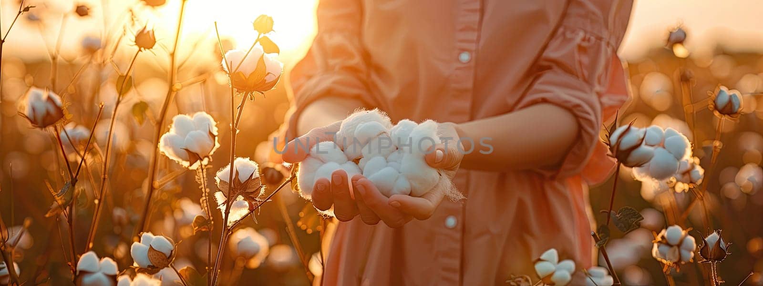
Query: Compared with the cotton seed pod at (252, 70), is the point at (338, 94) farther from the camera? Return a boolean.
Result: True
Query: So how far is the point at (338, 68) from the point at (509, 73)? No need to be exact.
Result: 0.3 m
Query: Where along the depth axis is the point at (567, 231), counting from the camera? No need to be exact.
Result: The camera is 1.5 m from the point at (567, 231).
